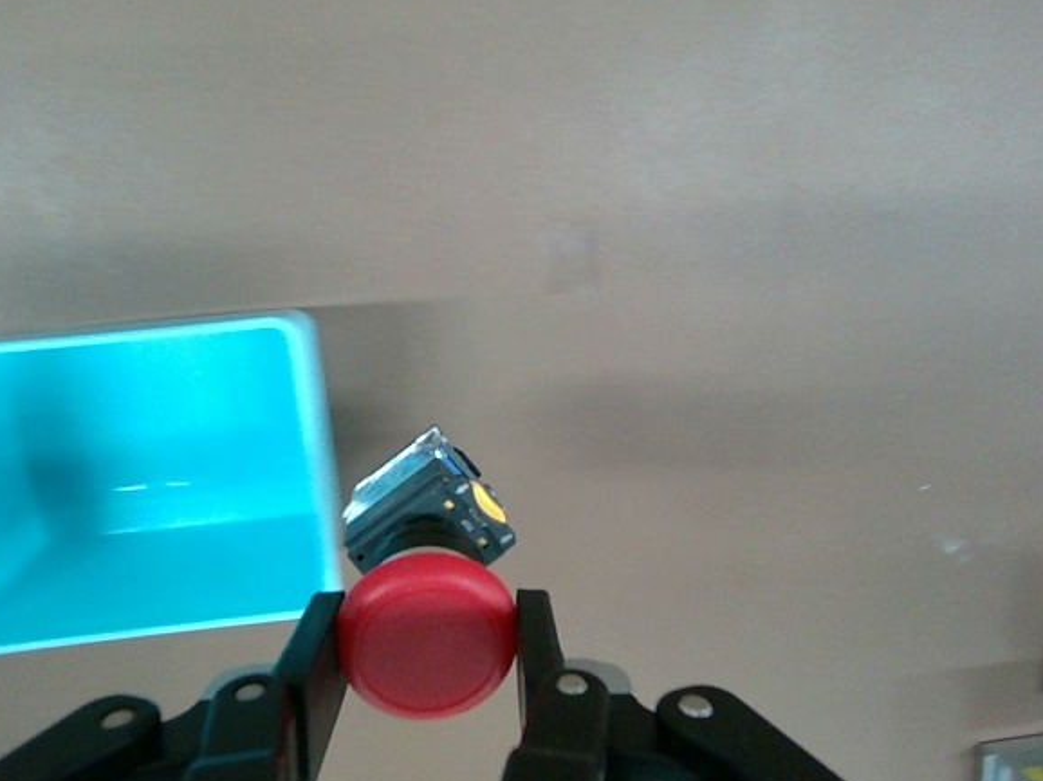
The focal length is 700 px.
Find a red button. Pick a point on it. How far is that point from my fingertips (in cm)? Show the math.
Where the fingertips would meet: at (430, 631), depth ~ 16.4 cm
Red button: at (426, 628), depth ~ 14.1 cm
Forward = object depth - fingertip depth = 14.1 - 16.4 = -2.3 cm
Right of the fingertips ~ 0.1 cm
Down from the fingertips ~ -0.9 cm
Distance = sqrt(forward**2 + right**2 + down**2) = sqrt((-2.3)**2 + 0.1**2 + (-0.9)**2) = 2.5 cm
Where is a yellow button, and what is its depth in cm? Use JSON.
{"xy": [488, 502], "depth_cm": 17.8}
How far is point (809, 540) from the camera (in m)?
0.337
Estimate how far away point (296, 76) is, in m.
0.270
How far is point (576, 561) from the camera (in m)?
0.329
